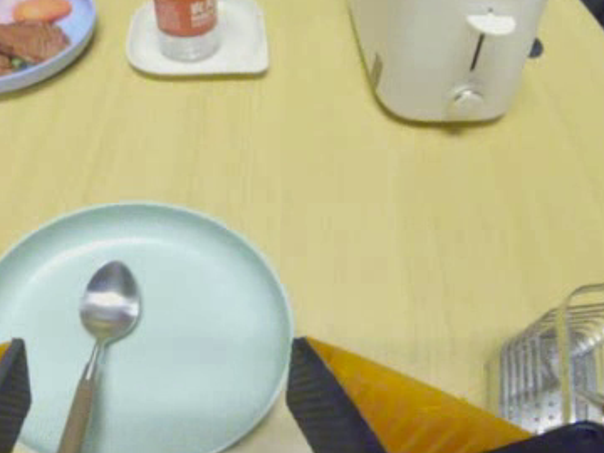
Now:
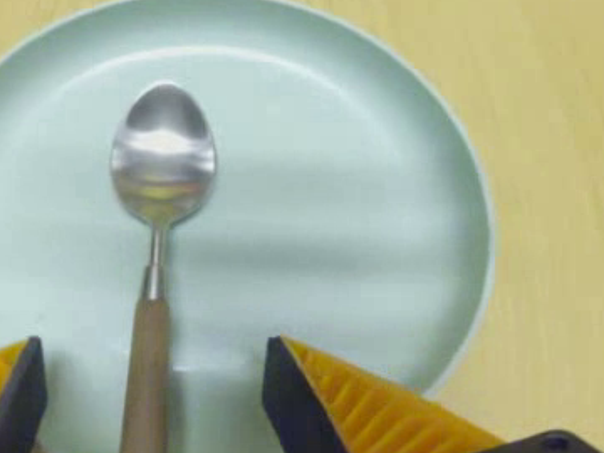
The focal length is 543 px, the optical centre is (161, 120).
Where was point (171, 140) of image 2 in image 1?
[114, 297]
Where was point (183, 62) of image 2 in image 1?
[130, 248]
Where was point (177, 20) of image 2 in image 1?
[126, 219]
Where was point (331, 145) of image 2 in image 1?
[211, 303]
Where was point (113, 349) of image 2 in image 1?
[67, 408]
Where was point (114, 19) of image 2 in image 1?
[87, 218]
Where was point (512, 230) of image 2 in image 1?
hidden
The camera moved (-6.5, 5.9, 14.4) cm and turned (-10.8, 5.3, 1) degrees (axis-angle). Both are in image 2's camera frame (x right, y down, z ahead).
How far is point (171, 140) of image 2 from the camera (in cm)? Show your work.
Match in image 1: (114, 297)
Lens distortion: too large to triangulate
Estimated depth ≈ 20.4 cm
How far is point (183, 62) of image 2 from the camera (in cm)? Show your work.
Match in image 1: (130, 248)
Lens distortion: too large to triangulate
Estimated depth ≈ 23.2 cm
